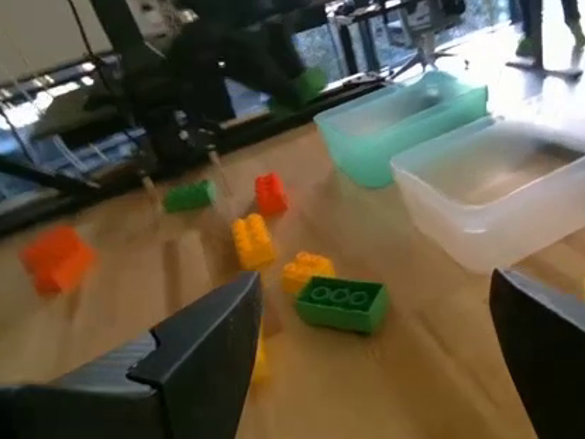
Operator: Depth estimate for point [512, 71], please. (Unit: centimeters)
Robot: I'd say 323.2 cm.
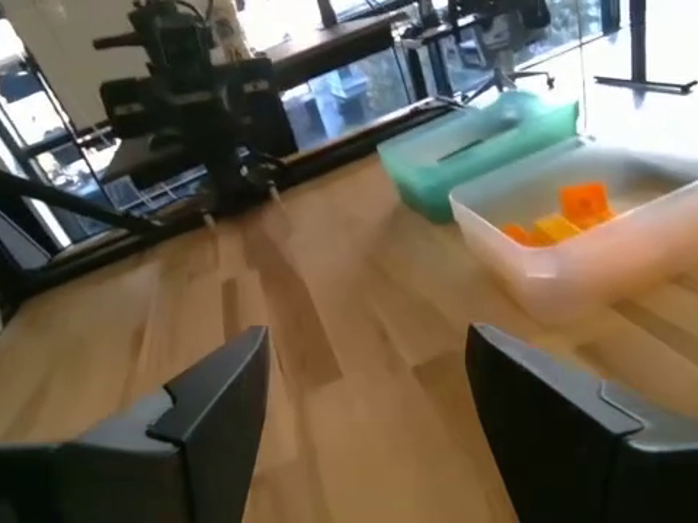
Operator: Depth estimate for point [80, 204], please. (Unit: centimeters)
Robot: I'd say 67.0 cm.
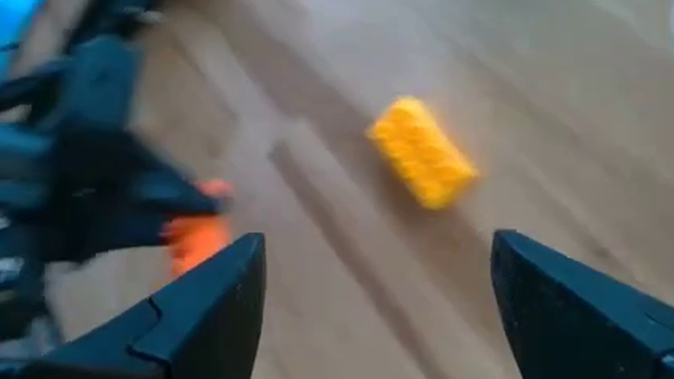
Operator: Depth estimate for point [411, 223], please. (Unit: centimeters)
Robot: I'd say 33.2 cm.
